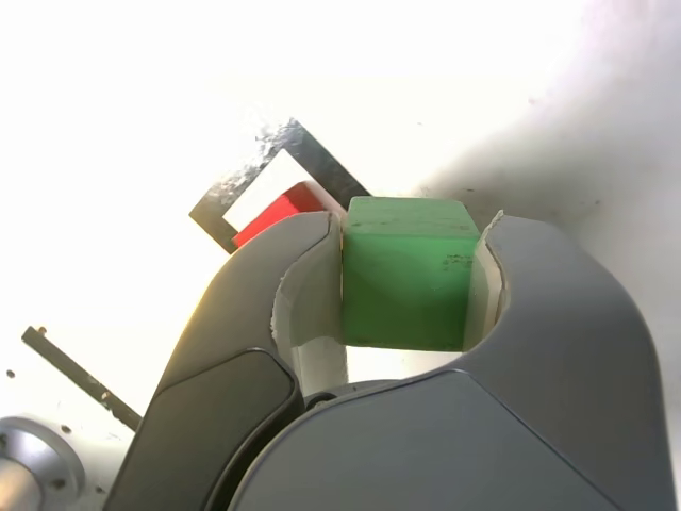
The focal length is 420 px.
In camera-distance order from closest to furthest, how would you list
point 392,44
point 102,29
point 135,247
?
1. point 392,44
2. point 102,29
3. point 135,247

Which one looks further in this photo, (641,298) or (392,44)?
(641,298)

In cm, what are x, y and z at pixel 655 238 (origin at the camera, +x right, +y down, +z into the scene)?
(18.0, -1.0, 23.2)

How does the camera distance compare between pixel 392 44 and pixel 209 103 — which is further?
pixel 209 103

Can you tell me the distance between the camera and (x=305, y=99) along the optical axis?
237mm

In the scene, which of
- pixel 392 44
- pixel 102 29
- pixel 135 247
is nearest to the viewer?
pixel 392 44

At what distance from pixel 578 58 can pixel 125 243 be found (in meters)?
0.297

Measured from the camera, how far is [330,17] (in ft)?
0.724

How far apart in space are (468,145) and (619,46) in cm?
8.4

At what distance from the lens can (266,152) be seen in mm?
251

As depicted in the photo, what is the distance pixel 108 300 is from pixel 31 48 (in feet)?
0.562

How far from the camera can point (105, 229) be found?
0.288 metres

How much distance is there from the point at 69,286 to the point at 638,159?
0.382m

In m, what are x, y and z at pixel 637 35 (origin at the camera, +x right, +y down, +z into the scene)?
(0.147, -0.108, 0.202)

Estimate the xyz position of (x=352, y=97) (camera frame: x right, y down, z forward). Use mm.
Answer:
(9, -89, 233)

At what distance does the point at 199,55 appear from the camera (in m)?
0.239

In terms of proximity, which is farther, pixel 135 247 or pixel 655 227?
pixel 135 247

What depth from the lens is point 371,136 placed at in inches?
9.38

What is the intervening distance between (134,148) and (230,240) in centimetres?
8.4

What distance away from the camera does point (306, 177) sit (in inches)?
9.93

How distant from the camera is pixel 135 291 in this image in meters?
0.301

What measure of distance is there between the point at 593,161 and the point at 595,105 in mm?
29

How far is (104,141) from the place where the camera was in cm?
26.6
